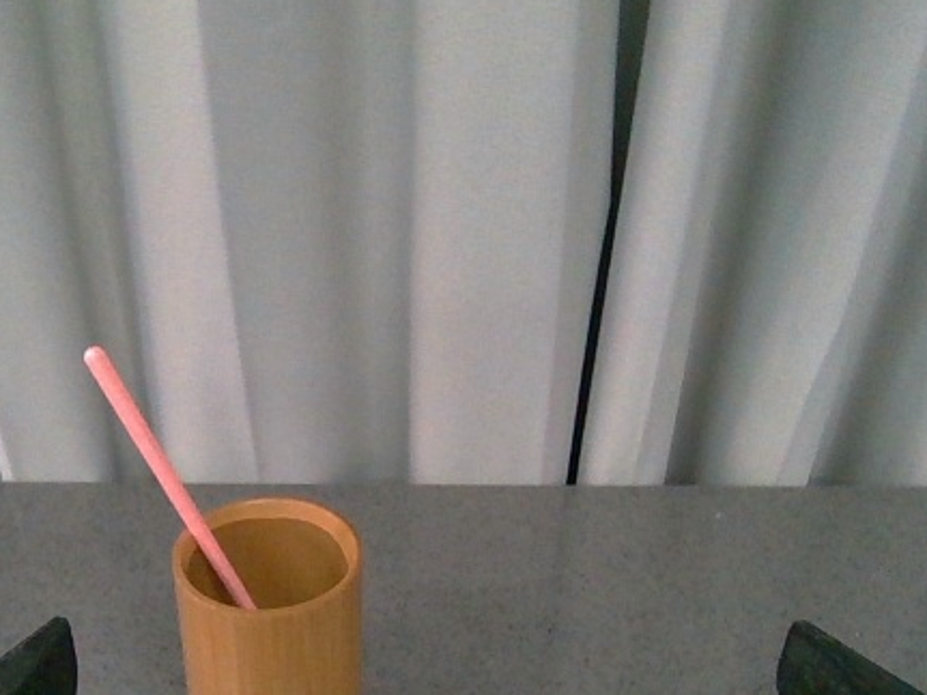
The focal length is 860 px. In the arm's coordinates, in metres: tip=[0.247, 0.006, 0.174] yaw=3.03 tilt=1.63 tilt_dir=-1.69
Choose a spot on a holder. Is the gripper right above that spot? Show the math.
Holder: at (272, 657)
Spot straight below the gripper: below the picture
Gap right in the picture ≈ -0.039 m
Gap up in the picture ≈ 0.183 m
Picture right, in the arm's axes = (cos(yaw), sin(yaw)) = (cos(3.03), sin(3.03)) = (-0.994, 0.111)
Picture up, in the arm's axes = (-sin(yaw), cos(yaw)) = (-0.111, -0.994)
Move = gap right * picture right + gap up * picture up = -0.039 * (-0.994, 0.111) + 0.183 * (-0.111, -0.994) = (0.018, -0.186) m
New position = tip + move = (0.247, 0.006) + (0.018, -0.186) = (0.265, -0.180) m
Length of the move = sqrt(0.018^2 + (-0.186)^2) = 0.187 m
Lined up (within 0.02 m)? 0.187 >= 0.02, so no
